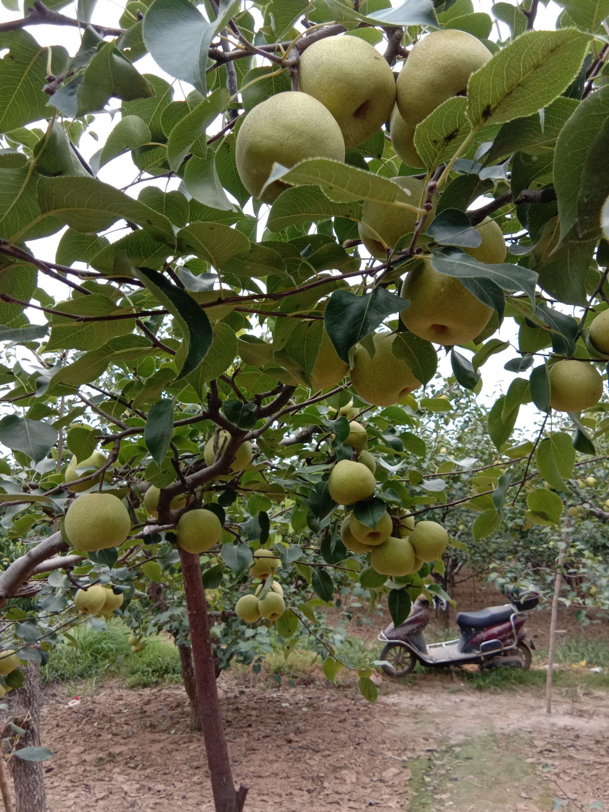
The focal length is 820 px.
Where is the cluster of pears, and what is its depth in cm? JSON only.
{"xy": [255, 598], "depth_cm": 213.2}
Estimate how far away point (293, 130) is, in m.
1.038
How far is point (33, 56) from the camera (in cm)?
110.1
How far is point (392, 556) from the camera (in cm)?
160.7
